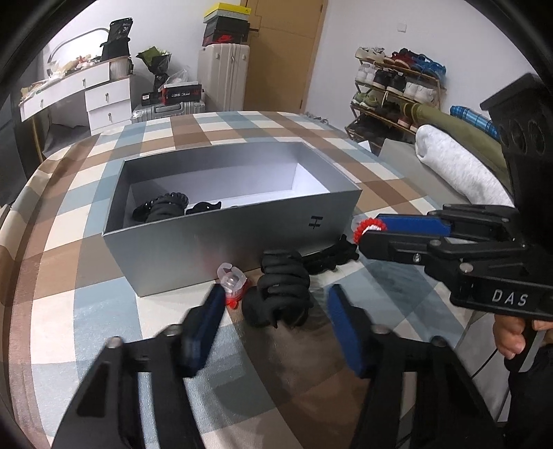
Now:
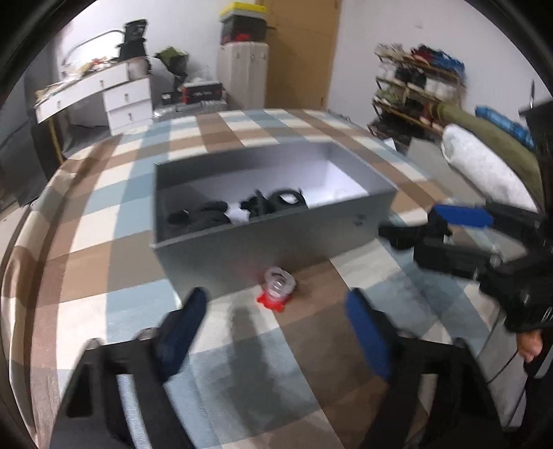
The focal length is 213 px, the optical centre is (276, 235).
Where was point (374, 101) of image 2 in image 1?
[352, 103]
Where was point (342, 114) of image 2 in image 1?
[321, 117]
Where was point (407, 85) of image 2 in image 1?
[386, 88]
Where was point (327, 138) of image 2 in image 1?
[297, 138]
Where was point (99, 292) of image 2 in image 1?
[69, 288]
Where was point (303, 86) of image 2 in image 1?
[283, 89]
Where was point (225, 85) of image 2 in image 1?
[205, 86]
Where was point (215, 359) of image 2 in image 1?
hidden
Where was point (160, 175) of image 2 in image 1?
[125, 170]
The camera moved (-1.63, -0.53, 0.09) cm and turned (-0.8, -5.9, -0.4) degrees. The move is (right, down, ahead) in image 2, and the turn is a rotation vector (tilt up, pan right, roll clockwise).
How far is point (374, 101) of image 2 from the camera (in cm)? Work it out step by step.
In image 1: (352, 103)
Lens distortion: too large to triangulate
Depth ≈ 120.6 cm
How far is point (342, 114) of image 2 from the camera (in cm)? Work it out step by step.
In image 1: (321, 117)
Lens distortion: too large to triangulate
Depth ≈ 187.2 cm
